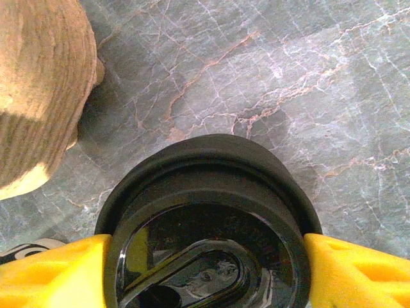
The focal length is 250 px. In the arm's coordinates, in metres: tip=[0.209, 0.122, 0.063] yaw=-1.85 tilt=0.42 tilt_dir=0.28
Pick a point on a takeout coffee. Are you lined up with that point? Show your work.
Takeout coffee: pixel (205, 211)
Where the gripper would land: (208, 245)
Error right in the picture ≈ 0.002 m
Error up in the picture ≈ 0.017 m
Picture right, in the arm's axes = (cos(yaw), sin(yaw)) = (cos(-1.85), sin(-1.85)) = (-0.276, -0.961)
Picture up, in the arm's axes = (-sin(yaw), cos(yaw)) = (0.961, -0.276)
Move = error right × picture right + error up × picture up = 0.002 × (-0.276, -0.961) + 0.017 × (0.961, -0.276) = (0.016, -0.007) m
Goal = tip + move = (0.209, 0.122) + (0.016, -0.007) = (0.225, 0.115) m
Length of the move = √(0.016² + (-0.007)²) = 0.017 m
Lined up (within 0.02 m)? 0.017 < 0.02, so yes
